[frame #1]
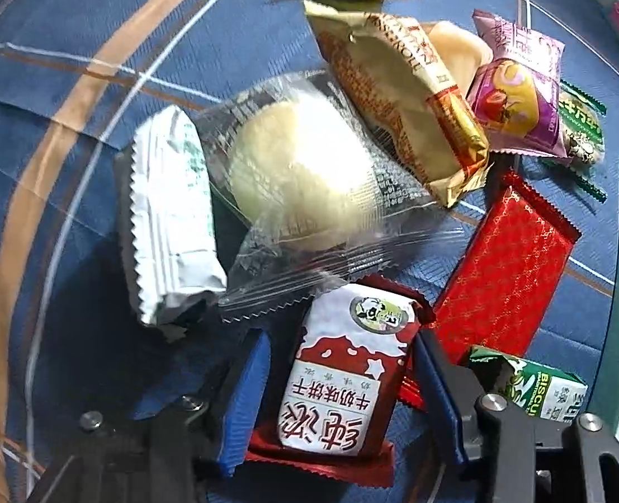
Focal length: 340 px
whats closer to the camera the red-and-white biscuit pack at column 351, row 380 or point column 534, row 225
The red-and-white biscuit pack at column 351, row 380 is in front.
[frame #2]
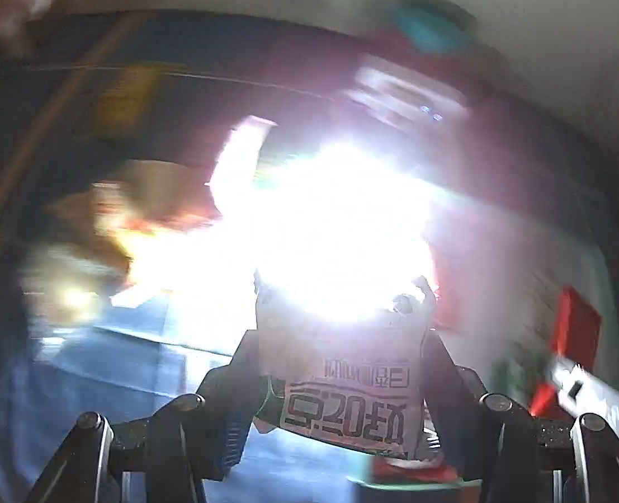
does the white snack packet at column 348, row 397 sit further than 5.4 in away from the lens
no
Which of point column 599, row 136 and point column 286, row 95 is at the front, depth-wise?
Point column 286, row 95 is nearer.
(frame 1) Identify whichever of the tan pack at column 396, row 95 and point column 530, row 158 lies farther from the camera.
It's point column 530, row 158.
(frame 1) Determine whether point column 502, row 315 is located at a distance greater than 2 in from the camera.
yes
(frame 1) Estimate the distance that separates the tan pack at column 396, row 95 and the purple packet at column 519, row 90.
Roughly 2.8 in.
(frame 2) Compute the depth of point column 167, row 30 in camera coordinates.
Depth: 15.0 in.
